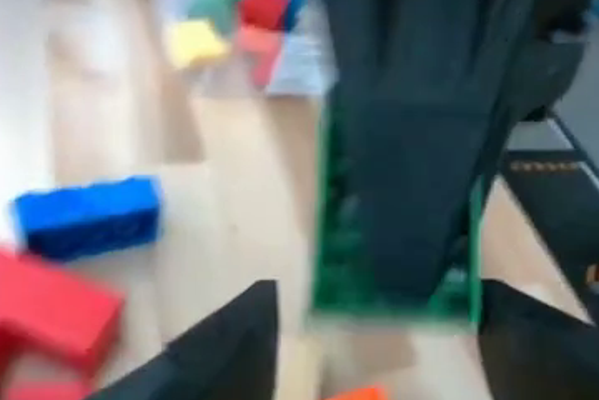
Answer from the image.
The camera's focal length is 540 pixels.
Operator: Trading the positions of the red block @ [57, 309] and the green block @ [348, 297], which of them, the red block @ [57, 309] or the green block @ [348, 297], moves to the right?
Robot: the red block
Operator: Suppose the arm on whichever side of the frame is closer handles the red block @ [57, 309]. Is that the right-side arm?
Robot: no
Operator: Making a collage where they overlap and the real depth order is kept, which of the red block @ [57, 309] or the green block @ [348, 297] goes in front?
Robot: the green block
